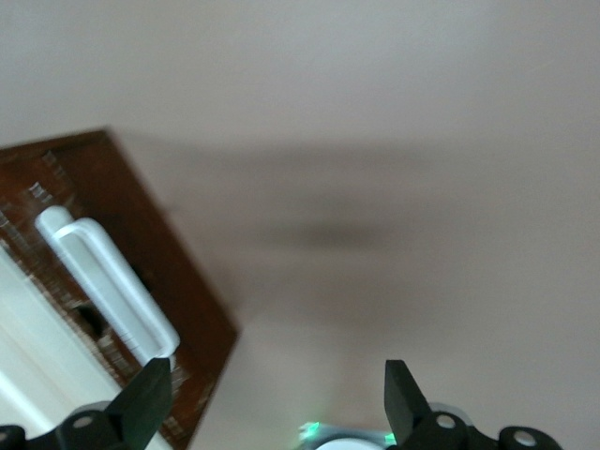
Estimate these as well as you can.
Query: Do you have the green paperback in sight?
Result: No.
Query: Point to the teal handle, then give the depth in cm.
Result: I can't tell, because I don't see any teal handle.
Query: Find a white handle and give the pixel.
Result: <112, 286>
